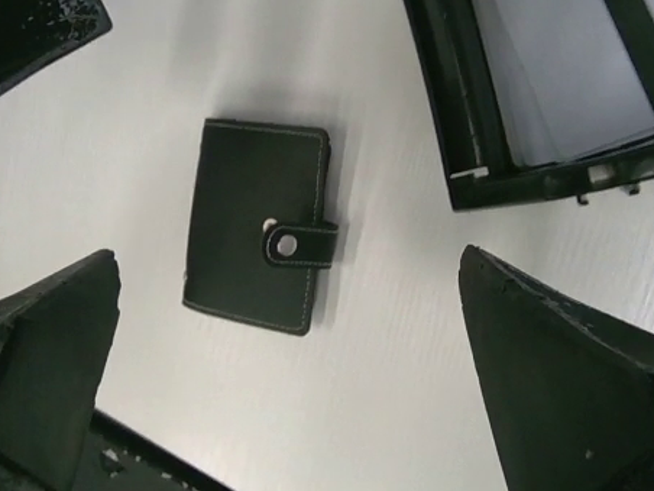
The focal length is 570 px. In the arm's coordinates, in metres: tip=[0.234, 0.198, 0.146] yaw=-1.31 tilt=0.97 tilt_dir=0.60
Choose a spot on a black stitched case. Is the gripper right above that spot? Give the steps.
Black stitched case: at (233, 236)
Where the gripper would land: (419, 232)
Error right in the picture ≈ -0.094 m
Error up in the picture ≈ -0.004 m
Picture right, in the arm's axes = (cos(yaw), sin(yaw)) = (cos(-1.31), sin(-1.31)) = (0.258, -0.966)
Picture up, in the arm's axes = (-sin(yaw), cos(yaw)) = (0.966, 0.258)
Move = error right * picture right + error up * picture up = -0.094 * (0.258, -0.966) + (-0.004) * (0.966, 0.258) = (-0.028, 0.090) m
Goal = tip + move = (0.234, 0.198) + (-0.028, 0.090) = (0.206, 0.288) m
Length of the move = sqrt((-0.028)^2 + 0.090^2) = 0.094 m
Lined up (within 0.02 m)? 0.094 >= 0.02, so no
